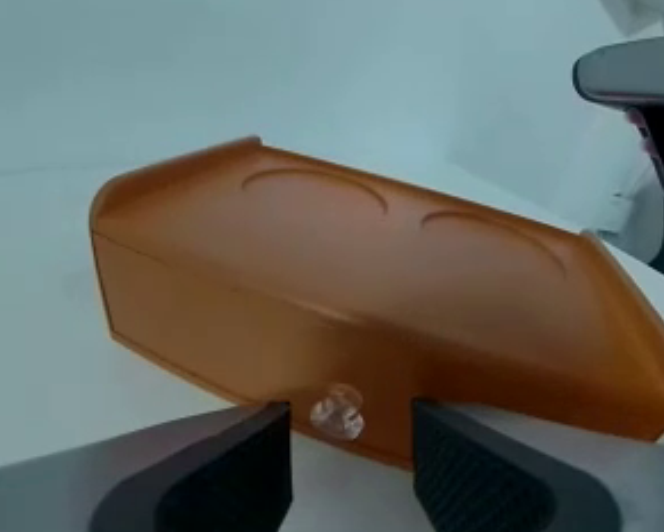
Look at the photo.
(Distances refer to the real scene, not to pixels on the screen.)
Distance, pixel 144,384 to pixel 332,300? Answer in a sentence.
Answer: A string stretched from pixel 144,384 to pixel 332,300 would measure 10.6 cm.
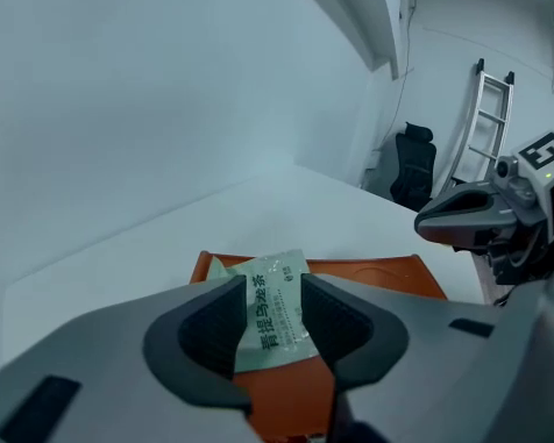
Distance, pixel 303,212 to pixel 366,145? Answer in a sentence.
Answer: A string stretched from pixel 303,212 to pixel 366,145 would measure 144.3 cm.
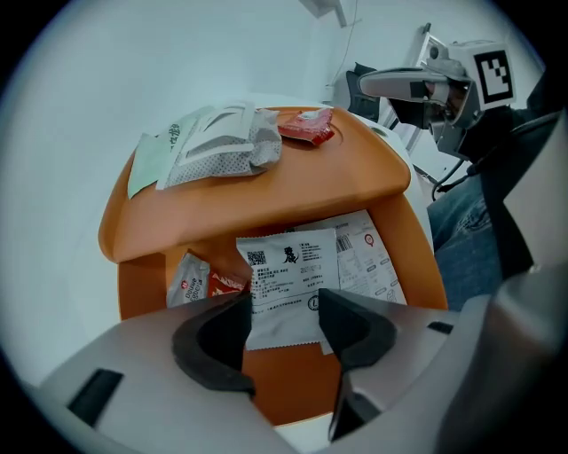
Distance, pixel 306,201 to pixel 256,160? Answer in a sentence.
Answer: A string stretched from pixel 306,201 to pixel 256,160 would measure 3.9 cm.
